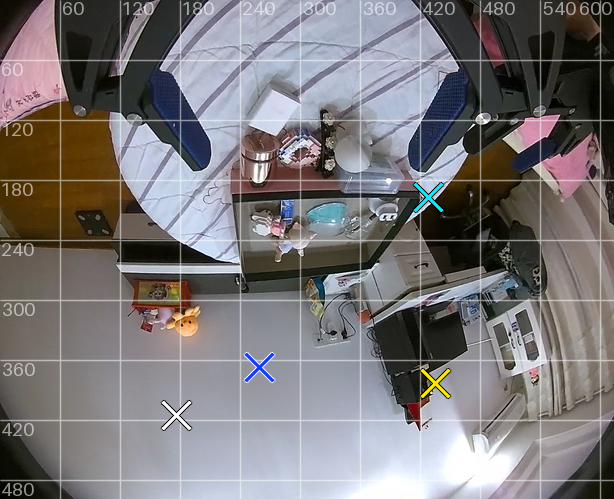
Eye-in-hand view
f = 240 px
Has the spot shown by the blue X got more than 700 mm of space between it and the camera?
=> yes
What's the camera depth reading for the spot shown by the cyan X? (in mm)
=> Roughly 435 mm.
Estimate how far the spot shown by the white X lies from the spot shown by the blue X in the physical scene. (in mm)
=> Roughly 604 mm in a straight line.
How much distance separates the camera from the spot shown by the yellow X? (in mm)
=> Close to 1371 mm.
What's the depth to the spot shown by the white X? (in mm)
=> About 861 mm.
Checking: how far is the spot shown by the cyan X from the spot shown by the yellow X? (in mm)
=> It's about 1685 mm.
